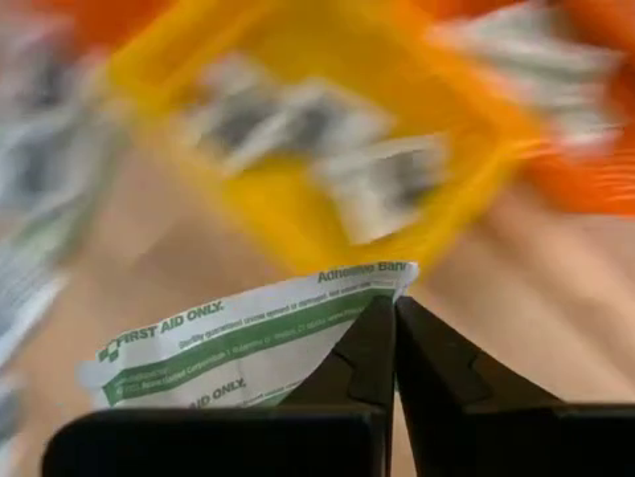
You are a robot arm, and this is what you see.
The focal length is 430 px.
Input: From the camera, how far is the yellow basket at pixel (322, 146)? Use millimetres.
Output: The range from the camera to the yellow basket at pixel (322, 146) is 227 millimetres.
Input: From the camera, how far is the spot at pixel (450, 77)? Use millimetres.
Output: The range from the camera to the spot at pixel (450, 77) is 192 millimetres.
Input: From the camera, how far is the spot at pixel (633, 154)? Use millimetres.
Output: The range from the camera to the spot at pixel (633, 154) is 226 millimetres.
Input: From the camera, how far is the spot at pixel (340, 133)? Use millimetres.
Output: The range from the camera to the spot at pixel (340, 133) is 229 millimetres.
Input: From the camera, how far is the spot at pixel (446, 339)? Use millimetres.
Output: The range from the camera to the spot at pixel (446, 339) is 77 millimetres.
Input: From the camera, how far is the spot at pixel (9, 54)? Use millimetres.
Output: The range from the camera to the spot at pixel (9, 54) is 236 millimetres.
